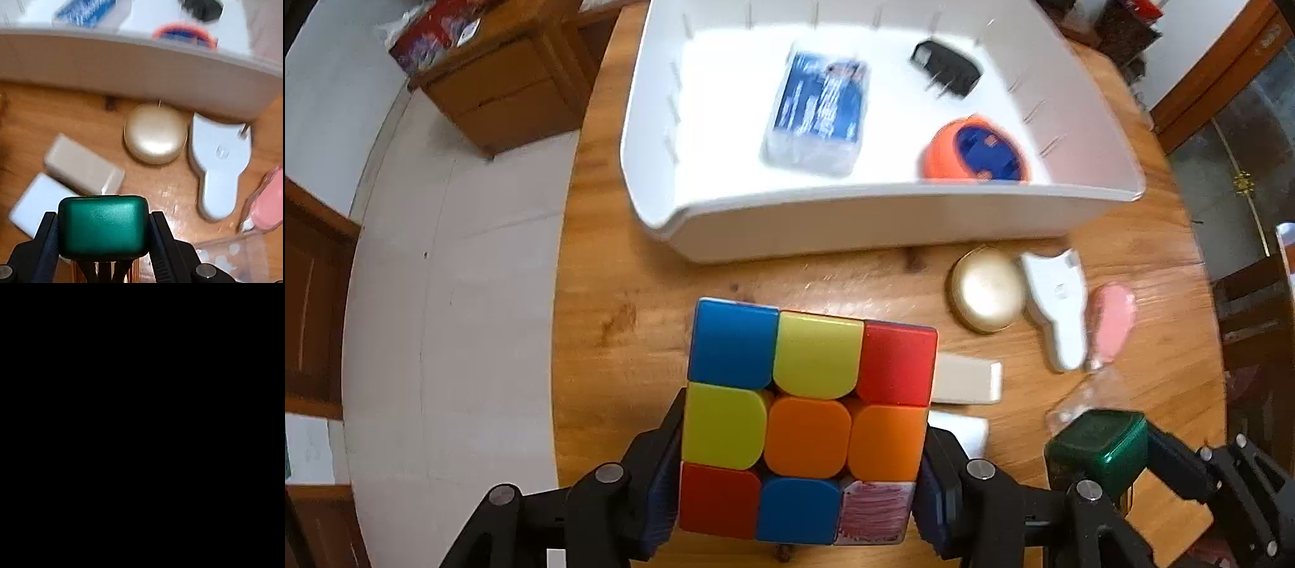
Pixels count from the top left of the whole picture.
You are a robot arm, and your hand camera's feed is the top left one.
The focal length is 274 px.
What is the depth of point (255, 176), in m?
0.216
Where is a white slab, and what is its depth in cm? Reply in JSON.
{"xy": [34, 203], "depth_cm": 19.0}
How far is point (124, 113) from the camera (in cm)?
24.9
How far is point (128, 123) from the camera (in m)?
0.230
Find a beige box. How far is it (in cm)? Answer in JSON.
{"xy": [84, 163], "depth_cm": 18.9}
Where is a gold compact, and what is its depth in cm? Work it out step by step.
Pixel: (155, 135)
Edge pixels: (123, 128), (185, 142)
Size in the image = √((185 - 123)² + (142 - 128)²) = 64 px
Real size ≈ 5.3 cm
Distance = focal length · real size / size in the image = 274 · 5.3 / 64 = 22.7 cm
